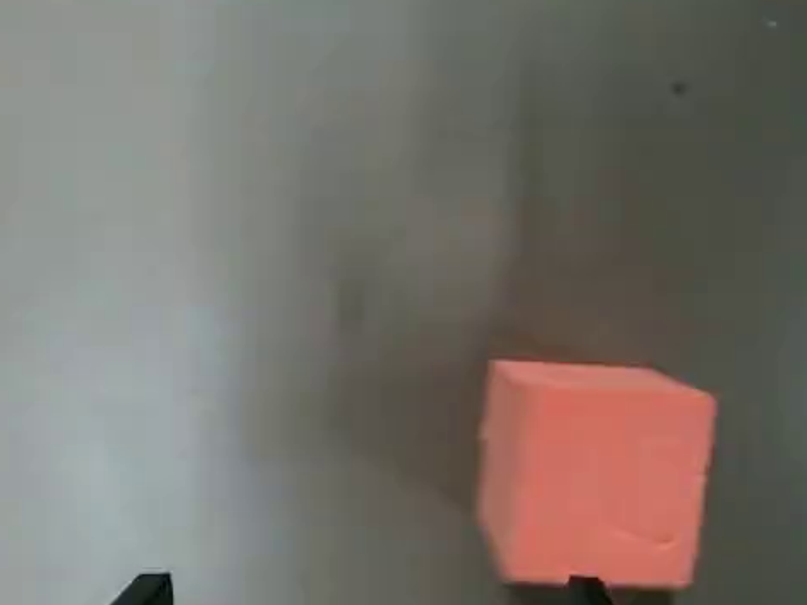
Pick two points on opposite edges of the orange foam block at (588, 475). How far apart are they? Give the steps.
Real size ≈ 7.3 cm
Edge pixels: (484, 468), (703, 483)
Apparent size = √((703 − 484)² + (483 − 468)²) = 220 px
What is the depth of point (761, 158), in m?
0.245
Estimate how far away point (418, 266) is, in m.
0.247
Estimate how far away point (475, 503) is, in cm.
26.3
